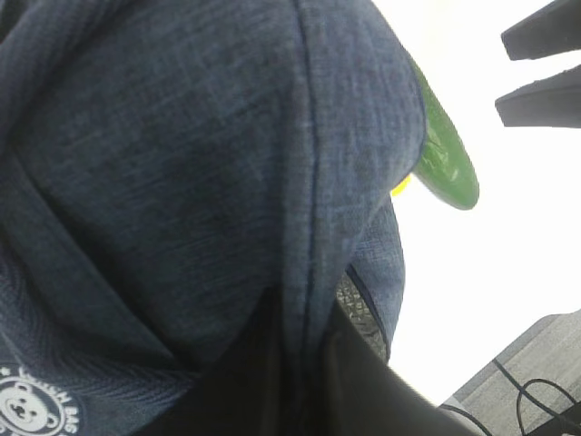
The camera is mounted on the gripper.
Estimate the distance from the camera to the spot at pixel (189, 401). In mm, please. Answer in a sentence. The estimated depth of the spot at pixel (189, 401) from the camera is 69mm.
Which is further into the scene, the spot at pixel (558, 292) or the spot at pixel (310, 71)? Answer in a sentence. Depth comparison of the spot at pixel (558, 292) and the spot at pixel (310, 71): the farther is the spot at pixel (558, 292).
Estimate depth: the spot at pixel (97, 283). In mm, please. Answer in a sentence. The estimated depth of the spot at pixel (97, 283) from the camera is 121mm.
